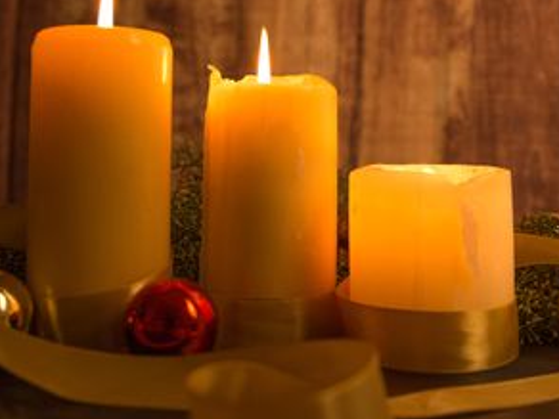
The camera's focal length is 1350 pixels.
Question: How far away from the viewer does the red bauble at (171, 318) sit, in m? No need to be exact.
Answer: 0.59 m

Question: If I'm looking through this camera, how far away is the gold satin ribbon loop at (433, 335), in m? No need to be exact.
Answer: 0.61 m

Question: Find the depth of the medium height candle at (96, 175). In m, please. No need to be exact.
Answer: 0.61 m

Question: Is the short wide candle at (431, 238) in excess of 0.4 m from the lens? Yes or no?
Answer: yes

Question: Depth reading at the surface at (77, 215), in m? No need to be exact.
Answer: 0.61 m

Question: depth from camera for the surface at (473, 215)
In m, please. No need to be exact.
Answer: 0.62 m

